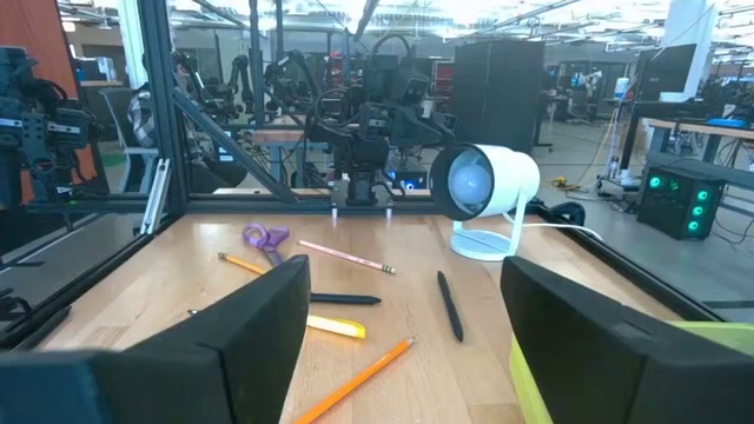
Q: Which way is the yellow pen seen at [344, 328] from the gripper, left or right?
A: Left.
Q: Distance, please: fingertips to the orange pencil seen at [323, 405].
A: 24.1 centimeters.
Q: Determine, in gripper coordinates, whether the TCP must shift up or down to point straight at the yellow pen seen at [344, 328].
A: Down.
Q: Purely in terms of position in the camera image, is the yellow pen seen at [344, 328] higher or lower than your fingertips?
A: Lower.
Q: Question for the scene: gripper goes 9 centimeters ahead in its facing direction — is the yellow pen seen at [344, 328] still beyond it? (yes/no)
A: Yes.
